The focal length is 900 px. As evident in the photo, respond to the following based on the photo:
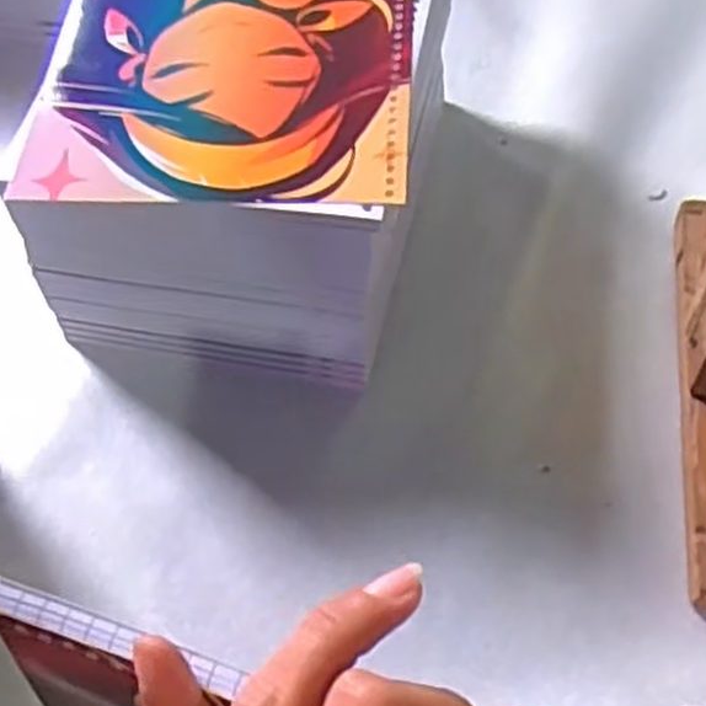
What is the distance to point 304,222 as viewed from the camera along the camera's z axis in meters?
0.33

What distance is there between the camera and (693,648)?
0.34 m

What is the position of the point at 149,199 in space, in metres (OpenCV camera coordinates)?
(-0.073, -0.055, 0.333)

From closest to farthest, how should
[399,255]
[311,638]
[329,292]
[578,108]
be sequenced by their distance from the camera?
1. [311,638]
2. [329,292]
3. [399,255]
4. [578,108]

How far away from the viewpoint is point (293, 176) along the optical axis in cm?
33.6

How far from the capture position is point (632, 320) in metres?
0.42

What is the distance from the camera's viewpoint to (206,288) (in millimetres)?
376

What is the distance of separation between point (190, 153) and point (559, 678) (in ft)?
0.79

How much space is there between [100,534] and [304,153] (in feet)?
0.58

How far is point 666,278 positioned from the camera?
433mm

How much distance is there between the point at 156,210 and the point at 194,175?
19 mm

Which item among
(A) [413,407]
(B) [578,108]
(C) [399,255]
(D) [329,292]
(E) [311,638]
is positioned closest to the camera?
(E) [311,638]

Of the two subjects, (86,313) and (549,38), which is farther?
(549,38)

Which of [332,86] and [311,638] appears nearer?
[311,638]

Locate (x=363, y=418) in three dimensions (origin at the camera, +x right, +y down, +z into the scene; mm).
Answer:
(5, 29, 396)

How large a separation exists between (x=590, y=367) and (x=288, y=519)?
152 millimetres

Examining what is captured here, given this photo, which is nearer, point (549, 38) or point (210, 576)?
point (210, 576)

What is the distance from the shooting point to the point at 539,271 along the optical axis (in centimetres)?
43.9

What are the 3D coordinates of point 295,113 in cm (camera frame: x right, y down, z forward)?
(-2.2, -9.2, 35.6)

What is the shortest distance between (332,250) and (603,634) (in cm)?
17.9

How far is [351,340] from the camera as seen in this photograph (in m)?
0.38

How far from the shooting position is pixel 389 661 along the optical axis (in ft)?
1.08

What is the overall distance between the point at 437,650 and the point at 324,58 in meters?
0.24
